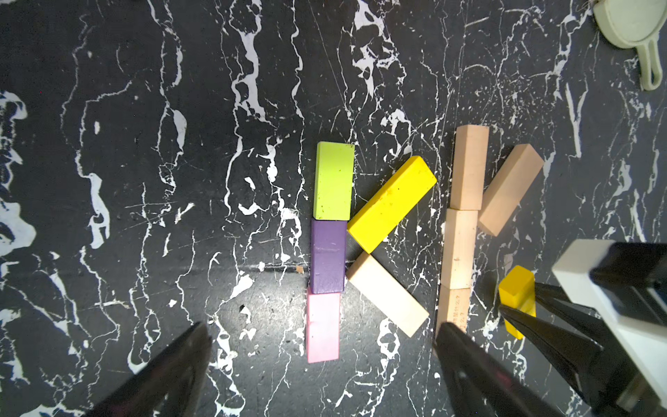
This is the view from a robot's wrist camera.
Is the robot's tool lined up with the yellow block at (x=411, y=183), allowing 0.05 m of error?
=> no
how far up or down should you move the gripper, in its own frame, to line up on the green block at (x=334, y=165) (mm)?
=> 28 mm up
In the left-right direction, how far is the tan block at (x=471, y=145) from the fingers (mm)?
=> 137 mm right
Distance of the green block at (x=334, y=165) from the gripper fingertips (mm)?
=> ~126 mm
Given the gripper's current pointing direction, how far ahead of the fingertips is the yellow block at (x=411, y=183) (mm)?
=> ~133 mm
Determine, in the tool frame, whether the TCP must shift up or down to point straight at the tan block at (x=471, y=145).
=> up
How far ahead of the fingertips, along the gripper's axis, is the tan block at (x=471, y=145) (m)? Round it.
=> ~0.16 m
